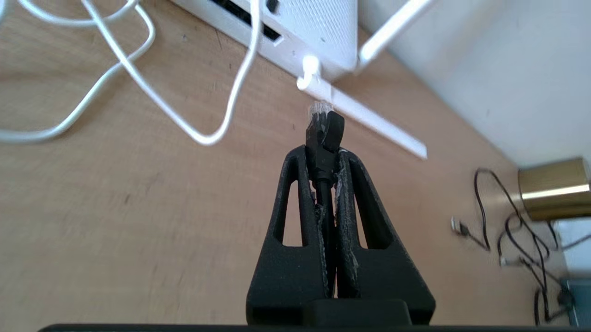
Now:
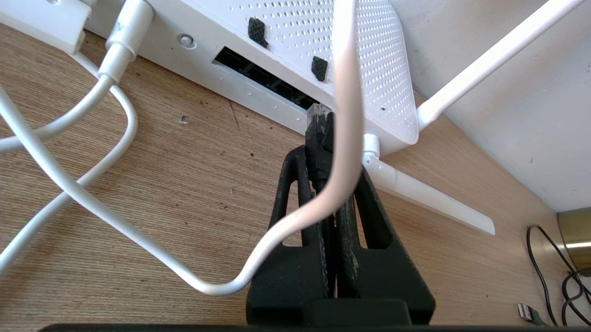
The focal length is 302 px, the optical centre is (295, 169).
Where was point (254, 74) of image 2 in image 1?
[229, 8]
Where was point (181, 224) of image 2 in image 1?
[183, 97]
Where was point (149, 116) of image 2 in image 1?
[162, 31]
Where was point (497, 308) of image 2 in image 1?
[429, 215]
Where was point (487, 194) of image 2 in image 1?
[438, 134]
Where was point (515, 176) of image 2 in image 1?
[474, 128]
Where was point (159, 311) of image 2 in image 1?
[169, 140]
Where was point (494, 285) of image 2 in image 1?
[430, 200]
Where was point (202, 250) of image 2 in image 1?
[195, 115]
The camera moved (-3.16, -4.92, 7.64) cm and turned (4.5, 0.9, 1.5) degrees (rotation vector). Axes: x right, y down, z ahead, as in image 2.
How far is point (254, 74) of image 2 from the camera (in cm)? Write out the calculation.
Match in image 1: (229, 8)
Lens distortion: small
With the camera's turn undone = (229, 8) rotated by (-4.5, -0.9, -1.5) degrees = (223, 39)
Shift in y = 39 − 74 = -35 px
Pixels from centre = 39 − 169 = -130 px
Depth = (focal length × move down − pixels from centre × move ahead) / shift = (302 × (-4.92) − (-130) × 7.64) / (-35) = (-1485.84 − (-993.2)) / (-35) = -492.64 / (-35) = 14.1 cm
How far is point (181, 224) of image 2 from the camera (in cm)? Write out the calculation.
Match in image 1: (183, 97)
Lens distortion: small
With the camera's turn undone = (183, 97) rotated by (-4.5, -0.9, -1.5) degrees = (178, 124)
Shift in y = 124 − 224 = -100 px
Pixels from centre = 124 − 169 = -45 px
Depth = (focal length × move down − pixels from centre × move ahead) / shift = (302 × (-4.92) − (-45) × 7.64) / (-100) = (-1485.84 − (-343.8)) / (-100) = -1142.04 / (-100) = 11.4 cm
